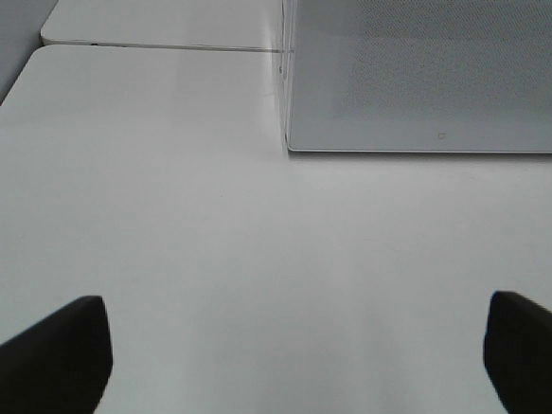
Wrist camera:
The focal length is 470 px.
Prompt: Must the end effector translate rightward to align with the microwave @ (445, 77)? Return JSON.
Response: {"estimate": true}

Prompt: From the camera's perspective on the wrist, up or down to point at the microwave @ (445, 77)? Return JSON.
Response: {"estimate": "up"}

